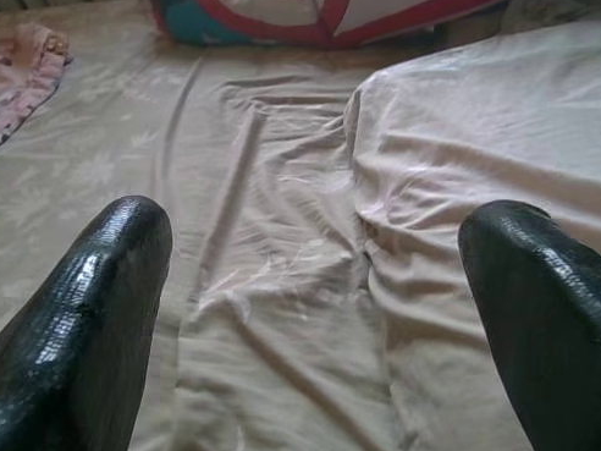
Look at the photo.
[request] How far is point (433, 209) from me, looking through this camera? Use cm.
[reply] 46.6 cm
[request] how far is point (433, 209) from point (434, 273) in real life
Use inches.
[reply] 3.1 in
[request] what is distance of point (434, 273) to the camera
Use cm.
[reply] 41.1 cm
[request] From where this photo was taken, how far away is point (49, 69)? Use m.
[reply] 1.052 m
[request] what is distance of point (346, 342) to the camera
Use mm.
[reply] 483 mm
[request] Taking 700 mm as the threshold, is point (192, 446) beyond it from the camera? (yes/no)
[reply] no
